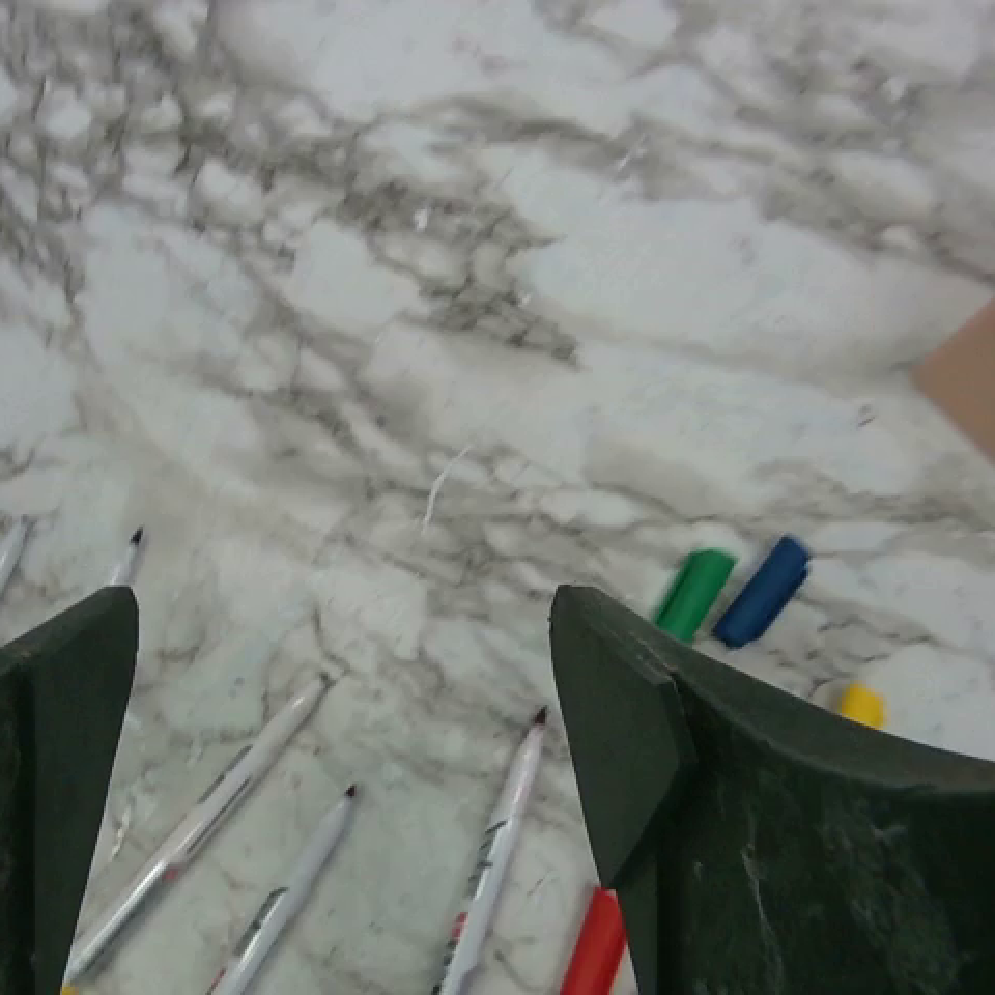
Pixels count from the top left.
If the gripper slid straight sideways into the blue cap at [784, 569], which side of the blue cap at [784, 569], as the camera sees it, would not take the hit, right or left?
right
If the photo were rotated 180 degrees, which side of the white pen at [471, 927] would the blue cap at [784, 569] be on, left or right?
left
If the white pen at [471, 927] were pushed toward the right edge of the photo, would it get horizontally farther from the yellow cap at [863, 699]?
no
